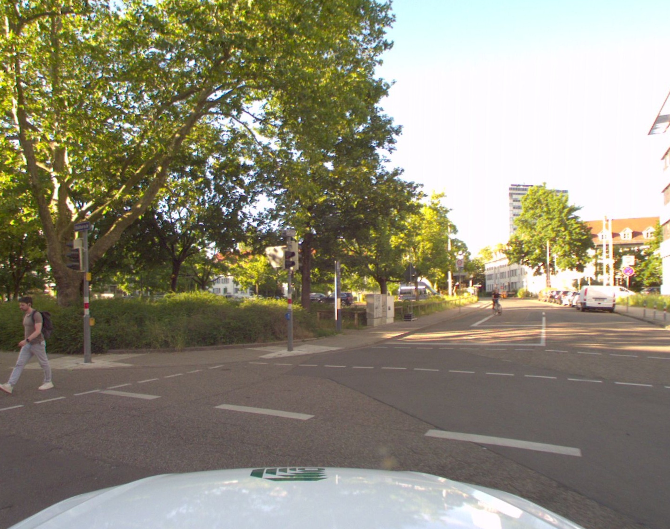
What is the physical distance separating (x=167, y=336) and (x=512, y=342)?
10.3m

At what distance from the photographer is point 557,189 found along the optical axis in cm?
7941

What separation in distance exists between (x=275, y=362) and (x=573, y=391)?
625cm

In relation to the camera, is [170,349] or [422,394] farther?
[170,349]

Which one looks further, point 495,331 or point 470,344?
point 495,331

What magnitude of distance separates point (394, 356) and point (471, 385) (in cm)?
393

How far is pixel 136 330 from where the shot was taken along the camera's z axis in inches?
496

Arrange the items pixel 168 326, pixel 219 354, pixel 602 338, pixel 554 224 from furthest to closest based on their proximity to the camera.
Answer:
pixel 554 224 > pixel 602 338 > pixel 168 326 > pixel 219 354

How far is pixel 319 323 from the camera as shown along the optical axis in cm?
2095

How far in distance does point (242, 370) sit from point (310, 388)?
107 inches

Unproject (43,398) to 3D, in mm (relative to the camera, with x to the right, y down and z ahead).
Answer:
(-4785, 2160, 6815)

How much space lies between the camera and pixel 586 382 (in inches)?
319

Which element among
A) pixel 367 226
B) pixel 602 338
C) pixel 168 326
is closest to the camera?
pixel 168 326

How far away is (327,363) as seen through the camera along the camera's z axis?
34.4ft

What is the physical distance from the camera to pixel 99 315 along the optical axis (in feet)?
42.0

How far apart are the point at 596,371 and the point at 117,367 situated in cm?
1017

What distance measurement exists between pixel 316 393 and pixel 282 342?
7103 mm

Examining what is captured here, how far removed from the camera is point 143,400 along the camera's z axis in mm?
6642

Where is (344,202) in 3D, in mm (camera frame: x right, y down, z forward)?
(286, -2727, 20854)

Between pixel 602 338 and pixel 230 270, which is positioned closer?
pixel 602 338

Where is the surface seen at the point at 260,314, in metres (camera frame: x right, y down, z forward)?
(-2.51, 1.63, 14.77)

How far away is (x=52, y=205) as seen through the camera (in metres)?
13.5

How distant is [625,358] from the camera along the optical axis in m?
11.1
